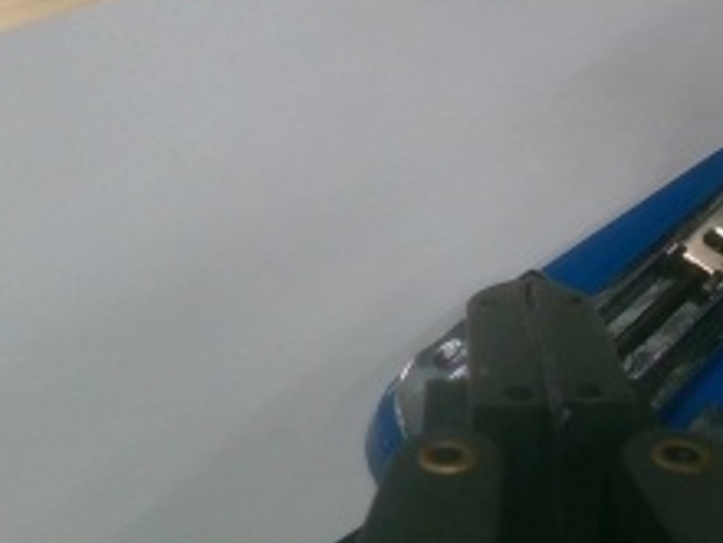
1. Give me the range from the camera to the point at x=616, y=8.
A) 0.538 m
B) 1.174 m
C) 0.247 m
C) 0.247 m
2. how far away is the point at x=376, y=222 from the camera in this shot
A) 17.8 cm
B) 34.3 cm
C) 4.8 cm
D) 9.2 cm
A) 17.8 cm
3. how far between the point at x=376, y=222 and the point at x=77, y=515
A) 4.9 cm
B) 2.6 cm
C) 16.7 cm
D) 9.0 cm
D) 9.0 cm
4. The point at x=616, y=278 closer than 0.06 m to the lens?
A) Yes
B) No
B) No
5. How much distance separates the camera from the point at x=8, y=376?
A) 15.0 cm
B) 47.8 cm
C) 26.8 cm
A) 15.0 cm
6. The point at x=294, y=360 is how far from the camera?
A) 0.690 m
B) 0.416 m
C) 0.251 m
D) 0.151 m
D) 0.151 m
